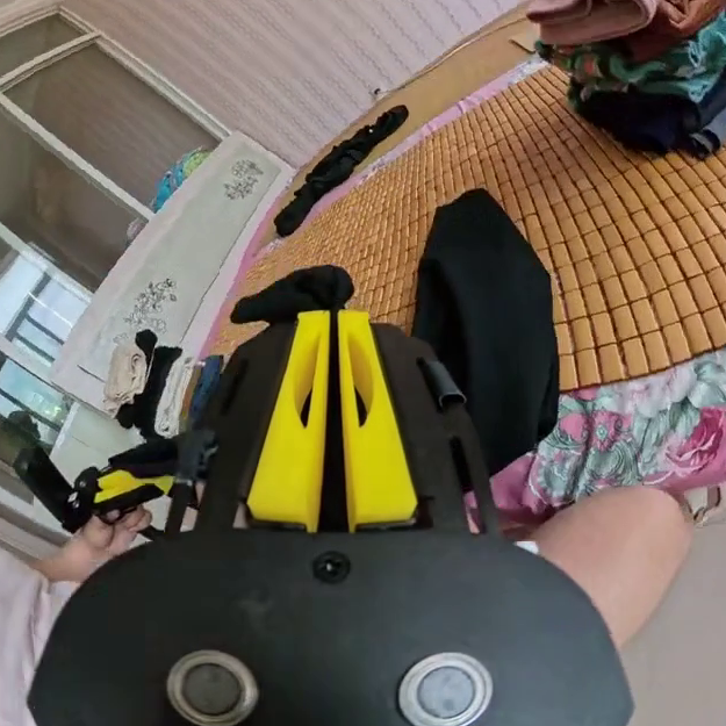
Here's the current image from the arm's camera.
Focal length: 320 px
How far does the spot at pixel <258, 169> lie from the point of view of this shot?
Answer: 1.95 metres
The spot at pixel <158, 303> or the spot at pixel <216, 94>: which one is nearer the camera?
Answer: The spot at pixel <158, 303>
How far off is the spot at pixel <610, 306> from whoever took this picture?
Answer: 0.32 metres
